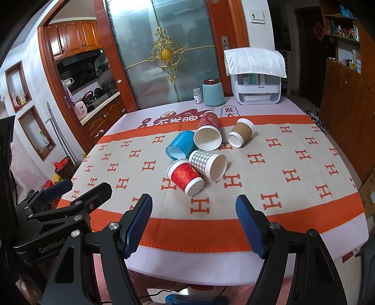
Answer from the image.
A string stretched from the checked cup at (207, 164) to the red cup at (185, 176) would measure 2.5 inches.
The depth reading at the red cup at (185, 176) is 13.8 inches.
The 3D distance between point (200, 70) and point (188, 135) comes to 22.6 inches.
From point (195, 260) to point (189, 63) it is 37.9 inches.
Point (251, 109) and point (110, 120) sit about 74.4 inches from each other.
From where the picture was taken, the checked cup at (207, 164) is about 14.1 inches away.
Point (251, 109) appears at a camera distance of 26.2 inches.
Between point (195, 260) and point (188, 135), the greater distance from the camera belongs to point (188, 135).
